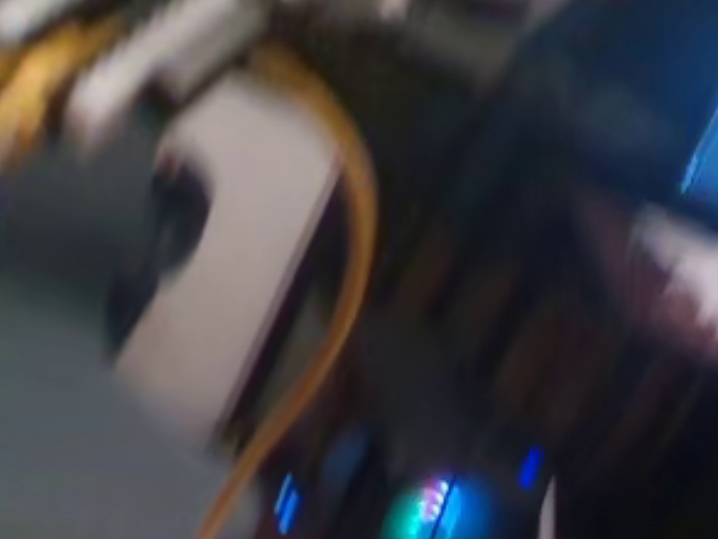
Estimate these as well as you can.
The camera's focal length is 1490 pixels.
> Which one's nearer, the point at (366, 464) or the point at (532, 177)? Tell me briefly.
Should be the point at (366, 464).
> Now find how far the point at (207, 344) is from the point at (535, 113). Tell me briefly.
It's about 0.86 meters.
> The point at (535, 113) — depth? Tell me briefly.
Somewhere near 2.79 meters.
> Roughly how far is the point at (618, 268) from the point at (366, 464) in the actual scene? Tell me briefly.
I get 0.49 meters.
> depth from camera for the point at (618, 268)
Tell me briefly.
2.06 meters or so.
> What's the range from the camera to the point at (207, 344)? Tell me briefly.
Looks like 2.26 meters.
